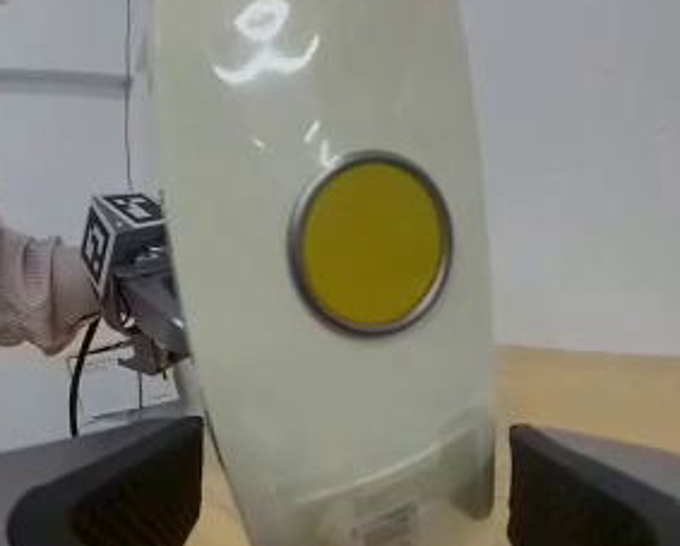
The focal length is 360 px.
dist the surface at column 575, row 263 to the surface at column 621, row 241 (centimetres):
7.1
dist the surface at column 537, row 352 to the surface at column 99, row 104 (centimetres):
118.6
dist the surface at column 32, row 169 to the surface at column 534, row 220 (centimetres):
111.8
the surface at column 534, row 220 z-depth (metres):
0.481
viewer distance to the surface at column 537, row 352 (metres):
0.528
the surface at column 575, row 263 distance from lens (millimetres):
461
